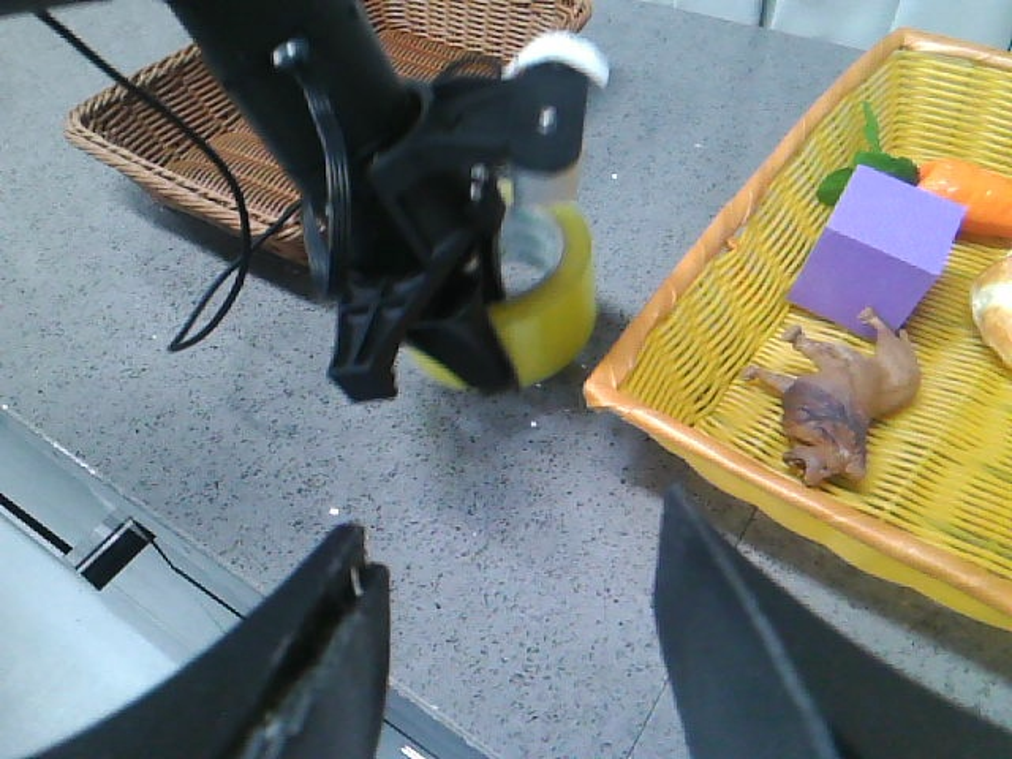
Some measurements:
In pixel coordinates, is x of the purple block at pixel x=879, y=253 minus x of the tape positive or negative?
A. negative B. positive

B

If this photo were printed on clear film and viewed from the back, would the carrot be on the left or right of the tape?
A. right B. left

B

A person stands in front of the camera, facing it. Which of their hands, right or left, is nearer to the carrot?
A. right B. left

B

